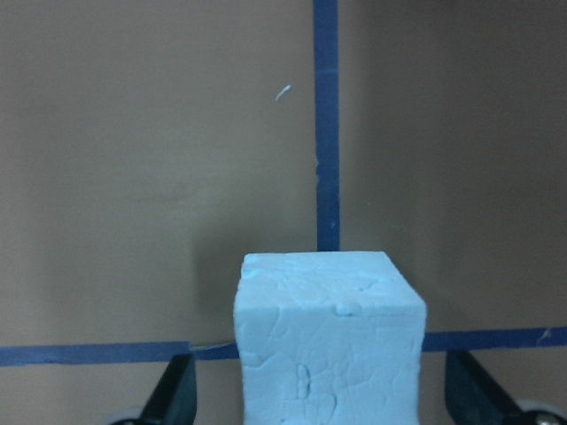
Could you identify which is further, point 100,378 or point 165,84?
point 100,378

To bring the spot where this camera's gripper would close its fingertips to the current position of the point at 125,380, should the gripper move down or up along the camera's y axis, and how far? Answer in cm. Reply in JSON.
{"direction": "down", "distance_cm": 2.1}

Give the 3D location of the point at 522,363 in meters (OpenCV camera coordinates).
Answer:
(0.112, 0.071, 0.195)

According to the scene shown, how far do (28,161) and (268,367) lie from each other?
13.4cm

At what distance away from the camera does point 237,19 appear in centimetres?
16.4

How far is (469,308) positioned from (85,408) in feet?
0.614

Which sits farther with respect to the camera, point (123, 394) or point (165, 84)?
point (123, 394)

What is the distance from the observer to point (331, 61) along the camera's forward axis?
16.7 centimetres

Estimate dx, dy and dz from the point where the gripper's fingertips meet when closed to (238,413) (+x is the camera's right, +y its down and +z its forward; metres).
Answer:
(-0.035, 0.039, 0.038)

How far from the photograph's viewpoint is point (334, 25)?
0.541ft

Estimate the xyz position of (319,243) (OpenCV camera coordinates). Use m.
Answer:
(0.015, 0.013, 0.182)

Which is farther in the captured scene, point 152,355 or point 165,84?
point 152,355

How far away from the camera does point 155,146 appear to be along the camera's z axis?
0.569 feet

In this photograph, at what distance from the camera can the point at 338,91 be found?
6.69 inches

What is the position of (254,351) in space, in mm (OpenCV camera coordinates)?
(-10, 42, 126)

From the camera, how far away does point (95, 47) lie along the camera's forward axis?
0.165 metres

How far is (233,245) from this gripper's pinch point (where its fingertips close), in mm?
60

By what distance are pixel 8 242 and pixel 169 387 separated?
0.112m

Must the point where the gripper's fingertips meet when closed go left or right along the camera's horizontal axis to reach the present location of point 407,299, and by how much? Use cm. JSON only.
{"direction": "right", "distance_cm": 2.6}

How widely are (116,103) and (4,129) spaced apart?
0.049 meters

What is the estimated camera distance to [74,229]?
180 millimetres

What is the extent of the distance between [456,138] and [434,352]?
3.91 inches

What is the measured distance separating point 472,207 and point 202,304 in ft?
0.419

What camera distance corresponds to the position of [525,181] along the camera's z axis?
17.8 centimetres

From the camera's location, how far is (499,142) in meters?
0.175
